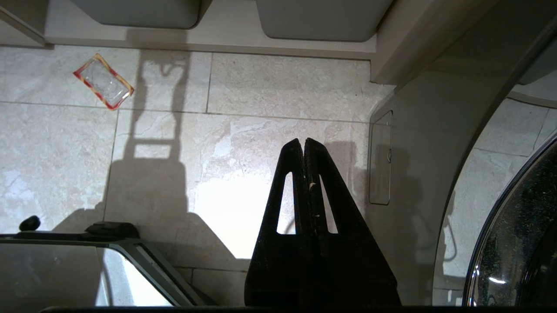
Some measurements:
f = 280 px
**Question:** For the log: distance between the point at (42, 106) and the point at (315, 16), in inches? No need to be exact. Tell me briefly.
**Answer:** The 3D distance between the point at (42, 106) and the point at (315, 16) comes to 24 inches.

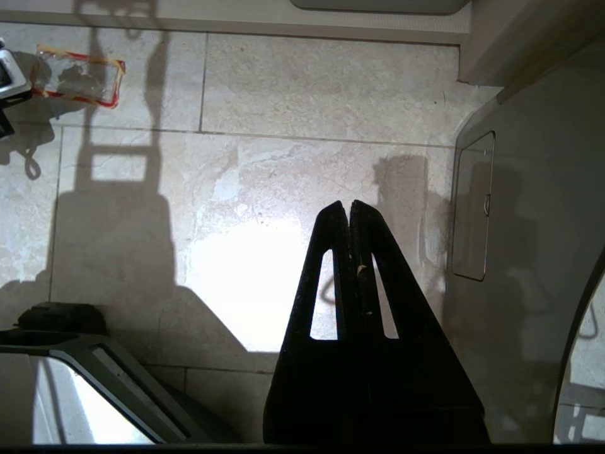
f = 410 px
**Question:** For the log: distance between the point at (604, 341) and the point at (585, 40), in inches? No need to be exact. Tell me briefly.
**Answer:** The 3D distance between the point at (604, 341) and the point at (585, 40) comes to 8 inches.

